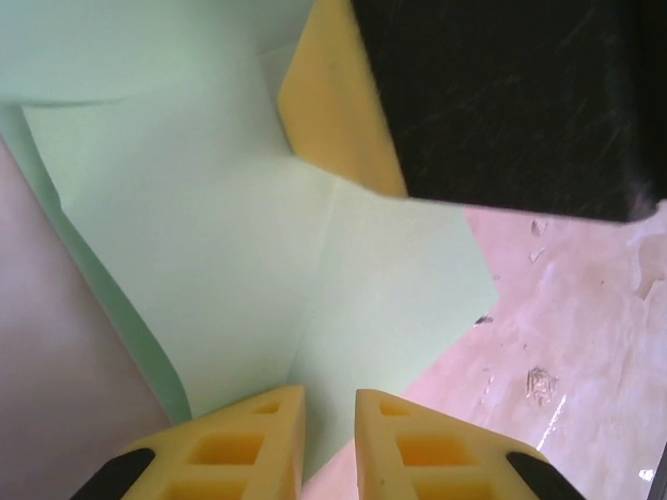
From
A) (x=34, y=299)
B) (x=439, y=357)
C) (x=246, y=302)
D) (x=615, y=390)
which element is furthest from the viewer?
(x=615, y=390)

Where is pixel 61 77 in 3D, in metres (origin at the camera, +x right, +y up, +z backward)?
(-0.049, 0.031, -0.075)

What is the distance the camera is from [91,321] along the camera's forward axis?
0.08 metres

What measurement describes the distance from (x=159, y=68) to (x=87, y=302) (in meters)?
0.05

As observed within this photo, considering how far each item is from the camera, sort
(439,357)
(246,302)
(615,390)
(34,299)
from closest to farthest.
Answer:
(34,299) → (246,302) → (439,357) → (615,390)

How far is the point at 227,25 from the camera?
9.3cm

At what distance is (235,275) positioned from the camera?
0.09 metres

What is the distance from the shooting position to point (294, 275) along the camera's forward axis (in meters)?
0.10

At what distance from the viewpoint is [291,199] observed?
0.328 ft

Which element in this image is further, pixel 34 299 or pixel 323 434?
pixel 323 434

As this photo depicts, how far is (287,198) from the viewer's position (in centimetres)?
9.9

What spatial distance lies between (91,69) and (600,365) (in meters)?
0.20

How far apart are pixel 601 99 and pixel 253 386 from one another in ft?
0.27

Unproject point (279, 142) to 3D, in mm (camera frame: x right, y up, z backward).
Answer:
(-13, 25, -99)

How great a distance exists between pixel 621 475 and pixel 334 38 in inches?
8.54

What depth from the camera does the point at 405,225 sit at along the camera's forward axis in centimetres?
12.0

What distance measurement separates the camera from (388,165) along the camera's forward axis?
0.207 feet

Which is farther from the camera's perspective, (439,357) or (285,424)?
(439,357)

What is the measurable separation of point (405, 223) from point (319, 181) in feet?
0.10

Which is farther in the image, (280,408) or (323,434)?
(323,434)

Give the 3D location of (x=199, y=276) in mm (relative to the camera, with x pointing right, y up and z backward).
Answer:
(-28, -5, -87)

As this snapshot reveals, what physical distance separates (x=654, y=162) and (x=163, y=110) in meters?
0.08

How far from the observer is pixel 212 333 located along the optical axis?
0.09 meters
